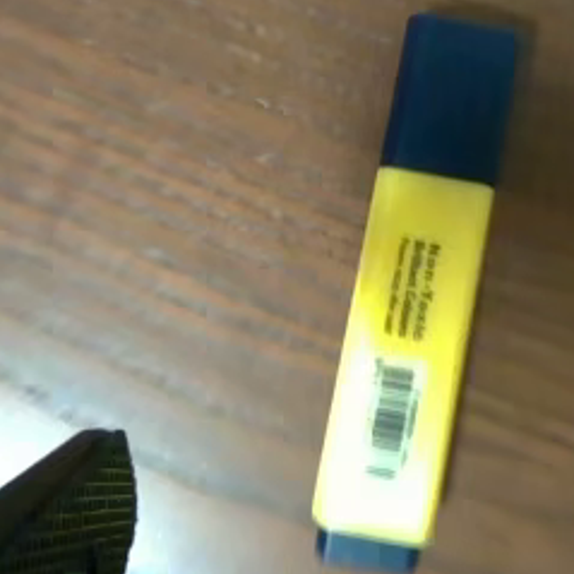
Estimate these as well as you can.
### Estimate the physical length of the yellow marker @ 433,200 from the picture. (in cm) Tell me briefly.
11.4 centimetres end to end.

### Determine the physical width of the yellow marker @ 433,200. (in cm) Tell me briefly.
Best guess: 2.4 centimetres.

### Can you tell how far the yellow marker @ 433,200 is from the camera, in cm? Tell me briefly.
That's 16.0 centimetres.

